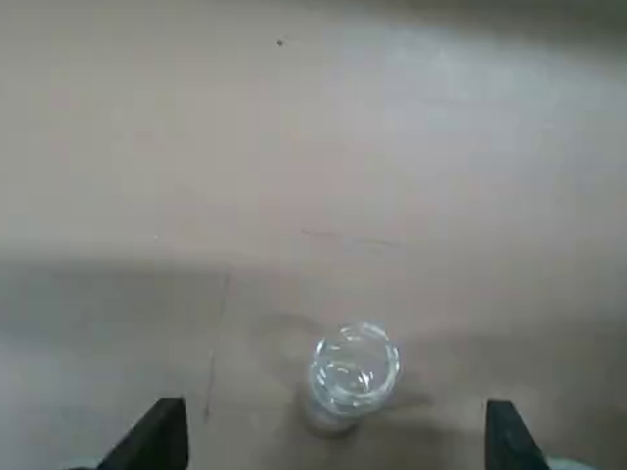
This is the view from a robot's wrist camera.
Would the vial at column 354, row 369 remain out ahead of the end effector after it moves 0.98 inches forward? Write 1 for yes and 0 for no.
1
